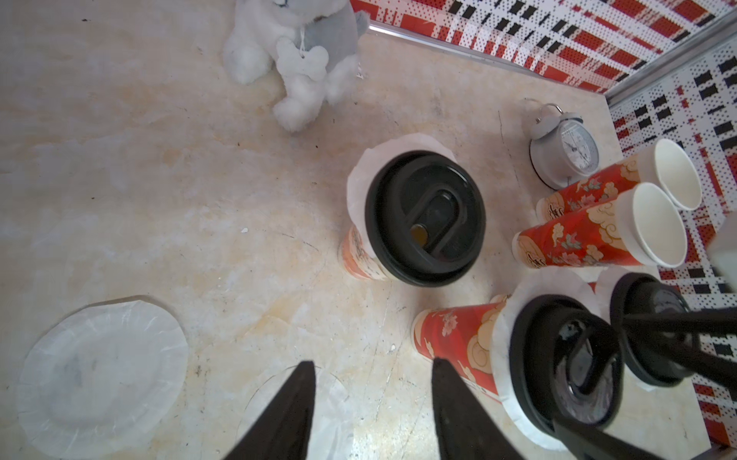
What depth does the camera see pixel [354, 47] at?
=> I'd say 340 mm.
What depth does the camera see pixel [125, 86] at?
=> I'd say 293 mm.
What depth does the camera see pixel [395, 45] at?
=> I'd say 446 mm.
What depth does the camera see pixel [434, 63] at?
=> I'd say 468 mm.
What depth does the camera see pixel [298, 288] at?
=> I'd say 304 mm.
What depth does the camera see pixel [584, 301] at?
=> I'd say 202 mm.
